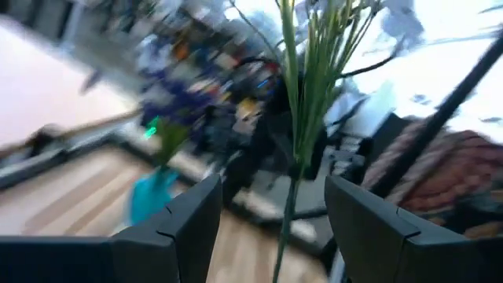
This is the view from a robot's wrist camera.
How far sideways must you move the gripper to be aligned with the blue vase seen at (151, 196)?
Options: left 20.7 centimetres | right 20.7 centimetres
left 20.7 centimetres
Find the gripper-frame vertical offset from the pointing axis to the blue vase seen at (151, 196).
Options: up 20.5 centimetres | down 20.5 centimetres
down 20.5 centimetres
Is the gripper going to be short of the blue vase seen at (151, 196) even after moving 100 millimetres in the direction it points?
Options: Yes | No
Yes
